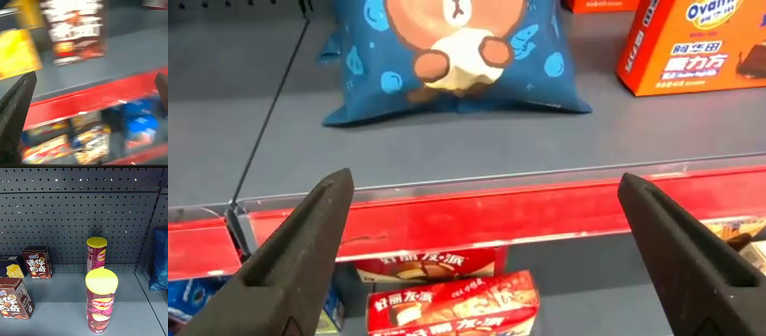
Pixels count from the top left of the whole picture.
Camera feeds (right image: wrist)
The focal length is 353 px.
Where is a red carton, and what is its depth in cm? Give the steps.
Location: (448, 311)
Endpoints: (368, 329), (540, 300)
Size in pixels = √((540 − 368)² + (329 − 300)²) = 174 px
True size ≈ 23.2 cm
Depth = focal length × true size / size in pixels = 353 × 23.2 / 174 = 47.1 cm
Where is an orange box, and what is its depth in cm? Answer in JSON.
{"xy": [717, 43], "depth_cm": 26.0}
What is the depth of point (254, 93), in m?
0.305
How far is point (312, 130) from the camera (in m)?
0.270
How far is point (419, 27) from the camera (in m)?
0.212
